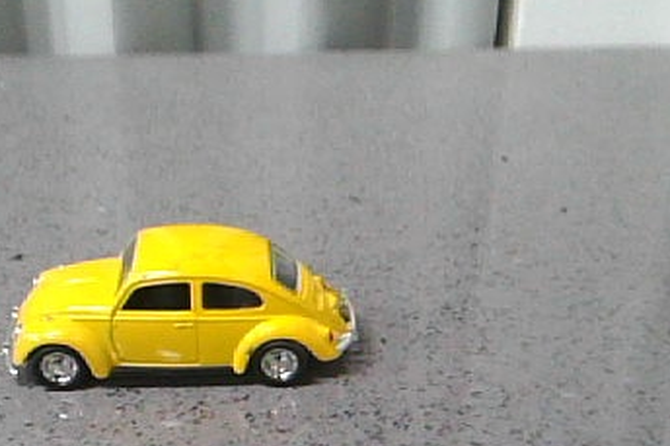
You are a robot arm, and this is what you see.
<question>Need to know how long the yellow beetle is before moving on. Give it in inches.</question>
<answer>Somewhere around 4.2 in.</answer>
<question>Find the true width of the yellow beetle. Give it in inches.</question>
<answer>1.8 in wide.</answer>
<question>Depth of the yellow beetle from the viewer, in inches?</question>
<answer>Roughly 11.3 in.</answer>
